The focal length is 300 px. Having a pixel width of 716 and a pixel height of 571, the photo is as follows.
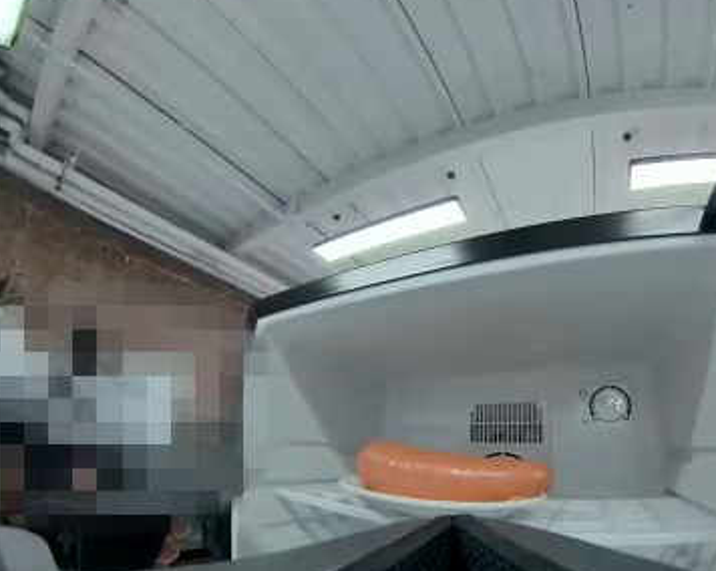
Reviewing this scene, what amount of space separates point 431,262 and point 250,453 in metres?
0.230

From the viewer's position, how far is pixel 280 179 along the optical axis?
2.452 m

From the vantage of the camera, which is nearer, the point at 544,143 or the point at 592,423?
the point at 592,423

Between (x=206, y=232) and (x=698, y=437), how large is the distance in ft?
11.807

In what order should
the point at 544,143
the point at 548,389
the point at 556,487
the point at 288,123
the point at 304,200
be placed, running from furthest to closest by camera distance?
1. the point at 304,200
2. the point at 288,123
3. the point at 544,143
4. the point at 548,389
5. the point at 556,487

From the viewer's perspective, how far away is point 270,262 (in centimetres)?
341.9

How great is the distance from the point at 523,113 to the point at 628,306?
182.3cm

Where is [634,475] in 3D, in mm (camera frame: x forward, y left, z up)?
(175, -265, -177)

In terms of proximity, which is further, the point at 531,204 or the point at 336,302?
the point at 531,204

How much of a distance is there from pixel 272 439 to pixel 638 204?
2.739 metres

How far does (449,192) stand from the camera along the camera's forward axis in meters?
2.230

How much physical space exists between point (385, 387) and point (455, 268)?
0.269 metres

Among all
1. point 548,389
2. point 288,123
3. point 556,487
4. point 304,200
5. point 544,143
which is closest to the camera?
point 556,487

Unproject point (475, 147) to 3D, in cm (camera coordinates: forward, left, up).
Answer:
(163.6, -61.3, 80.8)

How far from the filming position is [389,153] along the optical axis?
2058mm

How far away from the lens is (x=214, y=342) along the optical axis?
2898mm

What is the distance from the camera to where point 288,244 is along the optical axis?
3.103 metres

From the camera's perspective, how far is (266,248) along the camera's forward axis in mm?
3201

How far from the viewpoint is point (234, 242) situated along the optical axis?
10.030ft

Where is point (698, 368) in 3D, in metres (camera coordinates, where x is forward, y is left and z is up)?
(0.114, -0.221, -0.041)

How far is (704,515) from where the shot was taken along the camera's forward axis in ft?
0.221

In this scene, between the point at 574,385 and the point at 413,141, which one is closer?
the point at 574,385

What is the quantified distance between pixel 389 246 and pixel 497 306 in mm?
2822
